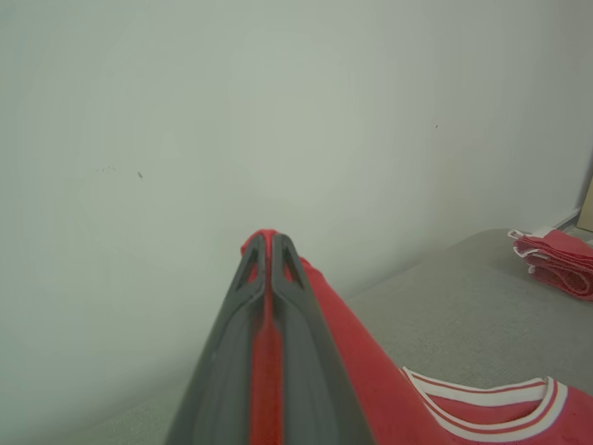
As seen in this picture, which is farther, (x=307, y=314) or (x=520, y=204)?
(x=520, y=204)

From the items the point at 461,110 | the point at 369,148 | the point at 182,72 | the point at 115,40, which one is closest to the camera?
the point at 115,40

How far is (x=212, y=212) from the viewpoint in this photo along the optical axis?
0.449m

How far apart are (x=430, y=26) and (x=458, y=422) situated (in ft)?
2.059

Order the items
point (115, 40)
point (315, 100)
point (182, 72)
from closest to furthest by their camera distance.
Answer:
1. point (115, 40)
2. point (182, 72)
3. point (315, 100)

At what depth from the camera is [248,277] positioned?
8.7cm

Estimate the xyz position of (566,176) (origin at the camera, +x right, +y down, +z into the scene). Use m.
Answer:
(0.912, -0.155, 1.066)

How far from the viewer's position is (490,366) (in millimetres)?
347

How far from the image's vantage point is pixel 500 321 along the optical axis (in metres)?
0.410

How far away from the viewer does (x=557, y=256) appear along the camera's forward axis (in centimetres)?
44.0

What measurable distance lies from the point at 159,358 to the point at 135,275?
0.159 metres

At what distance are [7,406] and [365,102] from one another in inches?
29.07

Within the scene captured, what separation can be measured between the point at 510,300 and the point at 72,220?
61.4 cm

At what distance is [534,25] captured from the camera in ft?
2.384

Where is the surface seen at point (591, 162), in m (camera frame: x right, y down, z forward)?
(1.070, -0.216, 1.143)

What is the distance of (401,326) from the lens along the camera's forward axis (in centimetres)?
42.1

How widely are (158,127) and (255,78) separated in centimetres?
15.6

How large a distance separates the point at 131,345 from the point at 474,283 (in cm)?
55.2

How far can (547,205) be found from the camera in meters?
1.057

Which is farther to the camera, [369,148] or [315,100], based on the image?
[369,148]

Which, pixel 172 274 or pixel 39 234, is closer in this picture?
pixel 39 234

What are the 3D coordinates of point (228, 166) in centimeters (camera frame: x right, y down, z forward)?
(-10.1, -8.4, 44.4)

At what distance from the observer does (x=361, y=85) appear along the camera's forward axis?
530 mm
